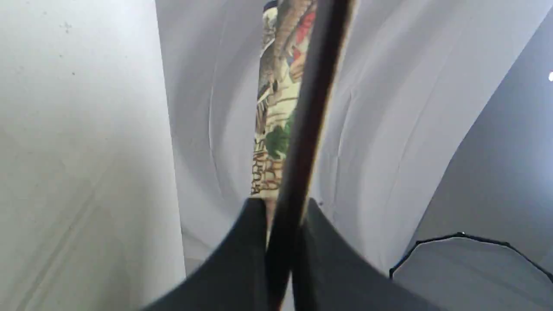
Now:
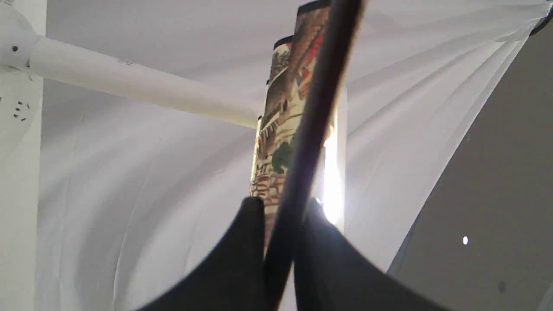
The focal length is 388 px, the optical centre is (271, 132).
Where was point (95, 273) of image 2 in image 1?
[191, 130]
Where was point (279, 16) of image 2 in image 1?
out of view
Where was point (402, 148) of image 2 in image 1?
out of view
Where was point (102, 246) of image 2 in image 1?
[193, 105]
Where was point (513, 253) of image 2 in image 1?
out of view
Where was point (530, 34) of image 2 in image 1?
out of view
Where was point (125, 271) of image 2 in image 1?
[219, 127]
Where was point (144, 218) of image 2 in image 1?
[229, 74]
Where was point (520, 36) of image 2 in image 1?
out of view
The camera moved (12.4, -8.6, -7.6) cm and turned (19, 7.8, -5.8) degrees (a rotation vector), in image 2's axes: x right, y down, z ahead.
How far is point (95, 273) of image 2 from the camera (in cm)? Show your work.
Match in image 1: (191, 130)
Lens distortion: small
Without the rotation = (191, 130) rotated by (-19, -7.8, 5.8) degrees = (121, 254)
Parallax in x = 121 − 95 = 26 px
Pixels from centre = 121 − 271 = -150 px
Depth = (focal length × move right − pixels from centre × move ahead) ÷ parallax = (388 × 12.4 − (-150) × (-7.6)) ÷ 26 = (4811.2 − 1140) ÷ 26 = 3671.2 ÷ 26 = 141.2 cm
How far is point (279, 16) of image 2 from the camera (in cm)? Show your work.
Match in image 1: out of view, so can't triangulate
Depth by eye ≈ 118.0 cm
